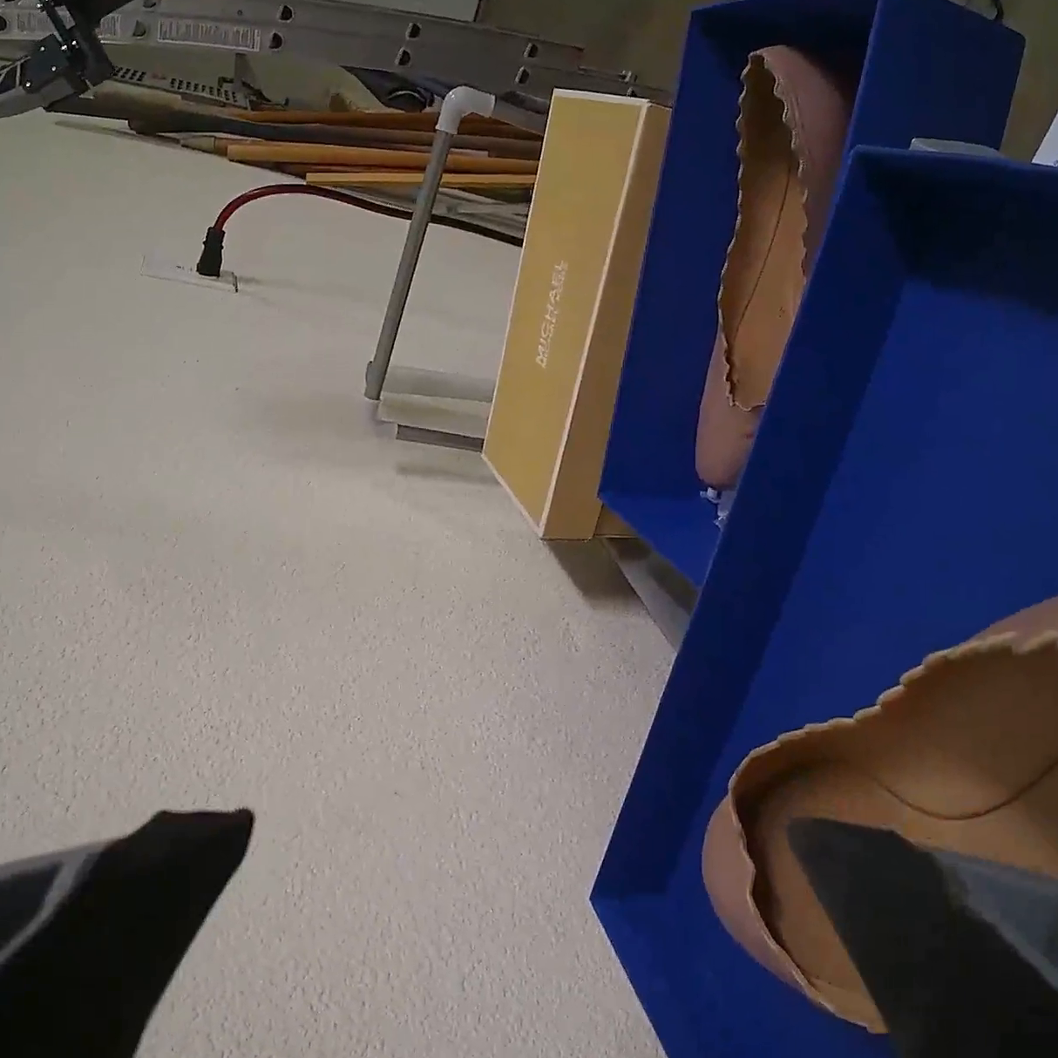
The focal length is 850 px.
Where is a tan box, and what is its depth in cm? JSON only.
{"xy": [600, 143], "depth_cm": 50.8}
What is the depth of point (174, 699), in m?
0.447
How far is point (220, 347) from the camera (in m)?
0.849
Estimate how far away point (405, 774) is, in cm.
45.7
